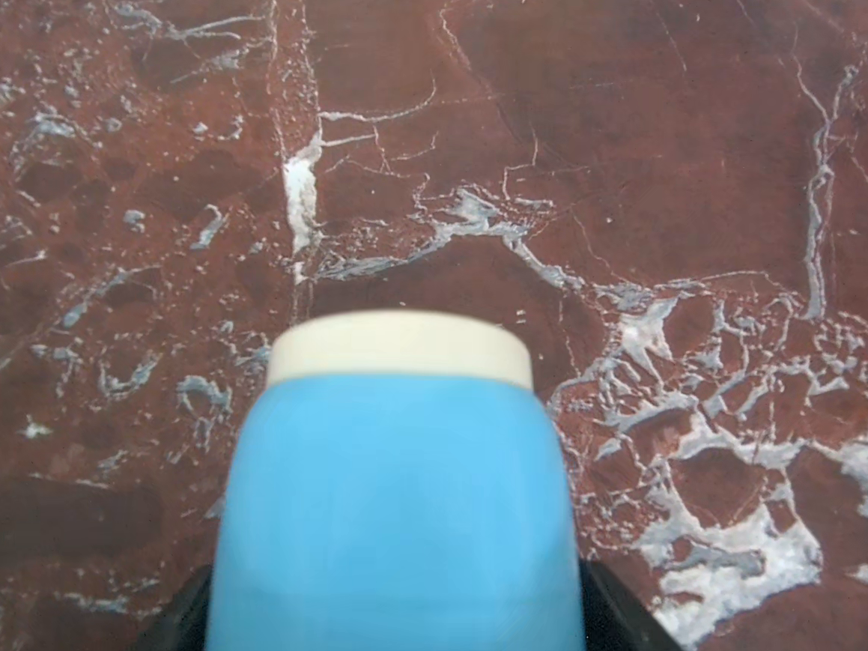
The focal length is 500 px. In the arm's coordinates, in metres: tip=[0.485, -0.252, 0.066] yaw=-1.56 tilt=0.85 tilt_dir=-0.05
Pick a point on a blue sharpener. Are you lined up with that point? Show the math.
Blue sharpener: pixel (392, 534)
Where the gripper would land if lowered vertically: (399, 581)
Gap right in the image ≈ -0.003 m
Gap up in the image ≈ 0.009 m
Image right, in the arm's axes = (cos(yaw), sin(yaw)) = (cos(-1.56), sin(-1.56)) = (0.011, -1.000)
Image up, in the arm's axes = (-sin(yaw), cos(yaw)) = (1.000, 0.011)
Move = gap right × image right + gap up × image up = -0.003 × (0.011, -1.000) + 0.009 × (1.000, 0.011) = (0.009, 0.003) m
Goal = tip + move = (0.485, -0.252) + (0.009, 0.003) = (0.494, -0.249) m
Distance to move = √(0.009² + 0.003²) = 0.009 m
Lined up (within 0.02 m)? 0.009 < 0.02, so yes
